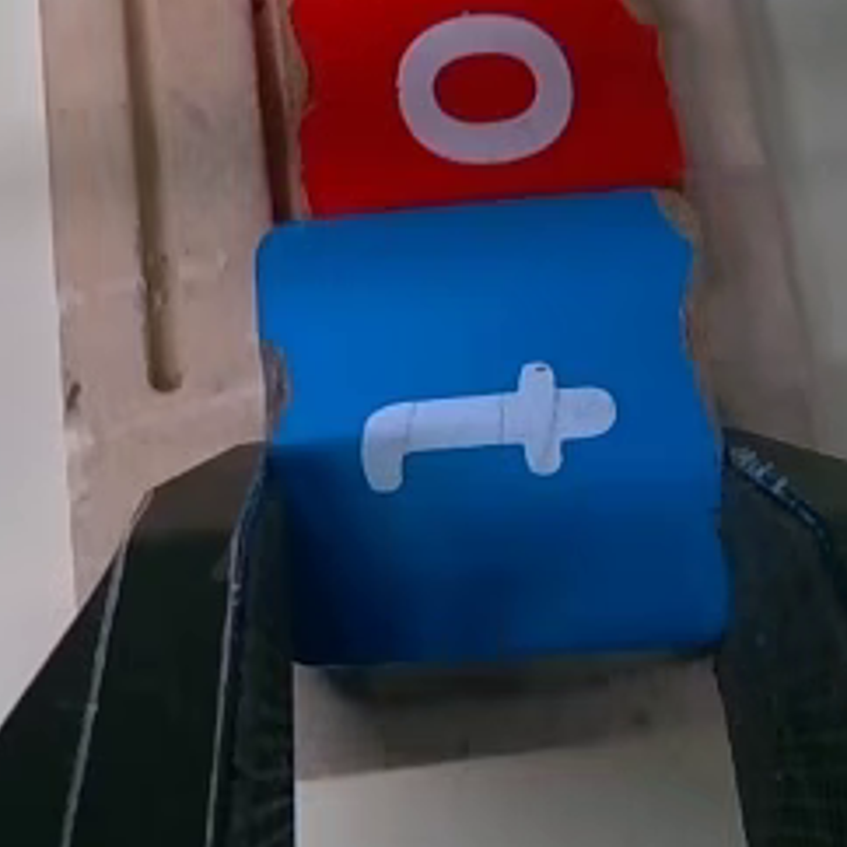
Check whether the width of the blue block at (x=498, y=442) is under 7.2 cm. Return a boolean.

True

